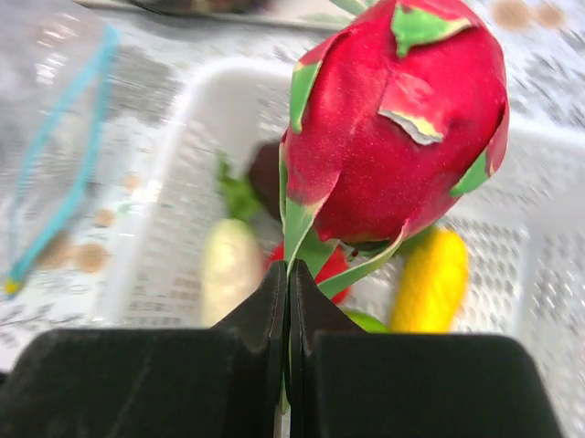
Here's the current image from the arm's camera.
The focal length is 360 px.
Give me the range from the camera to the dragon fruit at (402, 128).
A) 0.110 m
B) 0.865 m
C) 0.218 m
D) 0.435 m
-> A) 0.110 m
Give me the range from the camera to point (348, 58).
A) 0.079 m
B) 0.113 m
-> B) 0.113 m
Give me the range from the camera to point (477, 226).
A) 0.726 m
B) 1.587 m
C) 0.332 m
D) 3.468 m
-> C) 0.332 m
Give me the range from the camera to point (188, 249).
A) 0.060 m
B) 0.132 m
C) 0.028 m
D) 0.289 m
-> D) 0.289 m
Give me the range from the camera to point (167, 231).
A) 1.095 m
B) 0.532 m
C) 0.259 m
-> C) 0.259 m
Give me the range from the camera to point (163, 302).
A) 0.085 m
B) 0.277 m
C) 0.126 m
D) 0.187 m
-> B) 0.277 m
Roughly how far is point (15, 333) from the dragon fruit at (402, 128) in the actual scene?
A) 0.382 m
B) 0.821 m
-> A) 0.382 m
